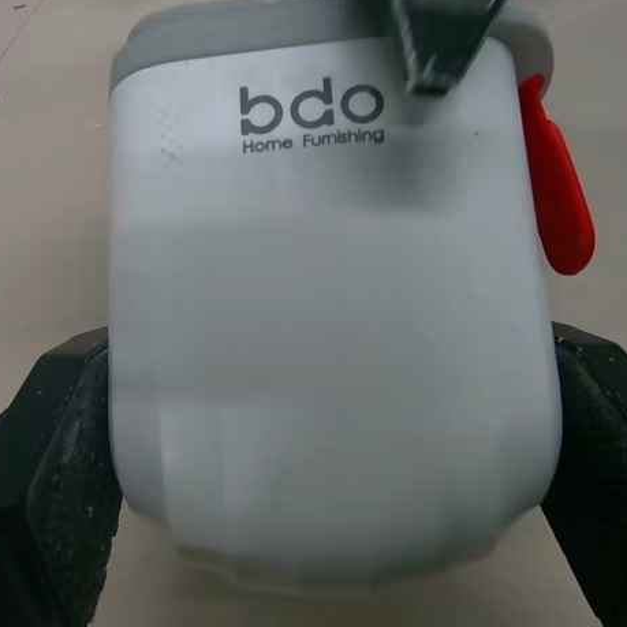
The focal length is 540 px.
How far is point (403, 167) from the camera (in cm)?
7.0
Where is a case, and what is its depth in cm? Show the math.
Location: (327, 314)
Opposite edges: (109, 290), (543, 278)
Apparent span = sqrt((543 - 109)^2 + (290 - 278)^2) = 434 px
Real span: about 5.7 cm
Depth = focal length * real span / apparent span = 540 * 5.7 / 434 = 7.1 cm
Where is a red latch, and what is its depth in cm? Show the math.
Location: (559, 197)
Opposite edges: (525, 80), (578, 272)
Apparent span = sqrt((578 - 525)^2 + (272 - 80)^2) = 199 px
Real span: about 3.2 cm
Depth = focal length * real span / apparent span = 540 * 3.2 / 199 = 8.7 cm
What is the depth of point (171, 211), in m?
0.072
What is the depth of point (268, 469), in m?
0.065
